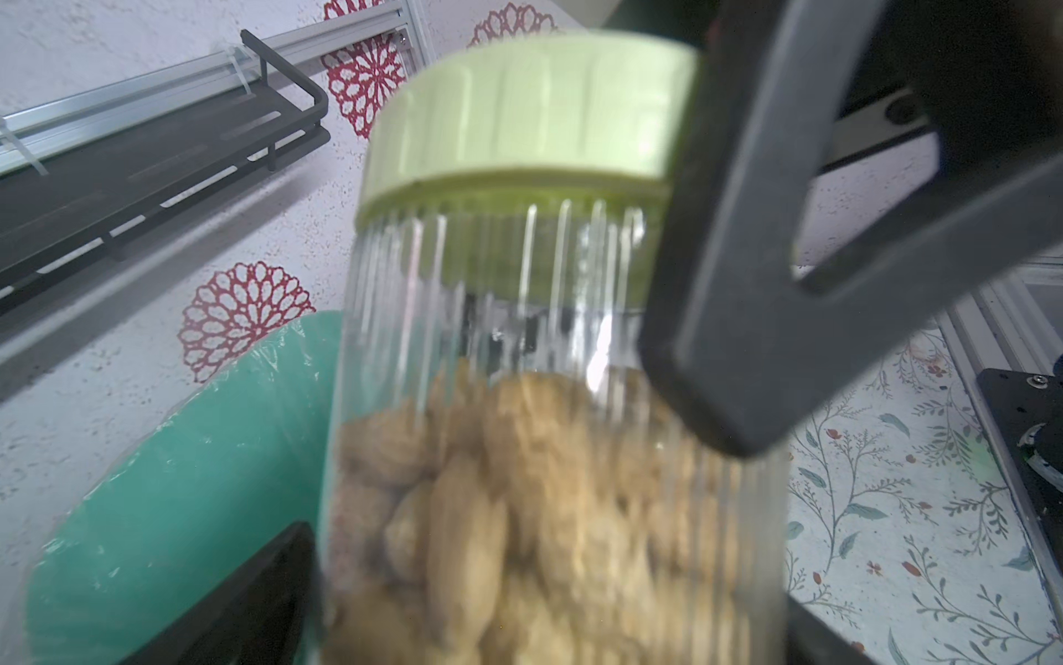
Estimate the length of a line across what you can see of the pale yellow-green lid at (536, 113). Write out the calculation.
Real span ≈ 4.5 cm
Edges: (372, 128), (685, 101)
Apparent span = √((685 − 372)² + (128 − 101)²) = 314 px
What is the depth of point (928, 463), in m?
0.36
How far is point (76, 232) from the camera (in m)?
0.27
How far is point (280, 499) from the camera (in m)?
0.27
